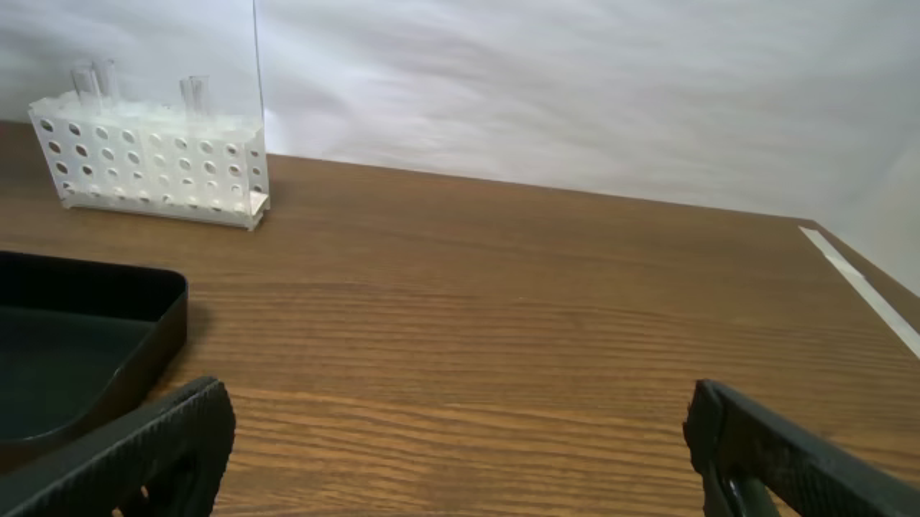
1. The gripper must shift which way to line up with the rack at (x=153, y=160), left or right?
left
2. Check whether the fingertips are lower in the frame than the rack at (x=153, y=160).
yes
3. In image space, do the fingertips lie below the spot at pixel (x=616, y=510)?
no
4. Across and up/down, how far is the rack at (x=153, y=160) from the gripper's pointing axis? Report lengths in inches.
11.0 to the left and 1.7 down
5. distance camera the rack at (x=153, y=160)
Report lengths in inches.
16.4
